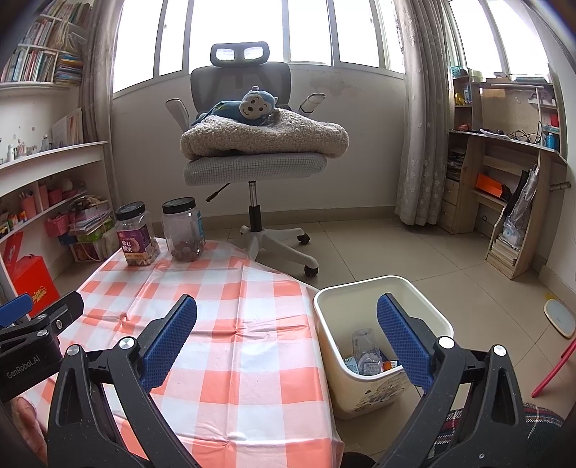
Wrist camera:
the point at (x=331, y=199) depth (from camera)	148 centimetres.
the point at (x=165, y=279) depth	48 centimetres.
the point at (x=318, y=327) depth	36 centimetres.
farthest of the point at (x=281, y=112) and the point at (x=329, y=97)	The point at (x=329, y=97).
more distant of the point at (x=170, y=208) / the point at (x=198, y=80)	The point at (x=198, y=80).
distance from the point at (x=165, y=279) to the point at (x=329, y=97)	135 centimetres.
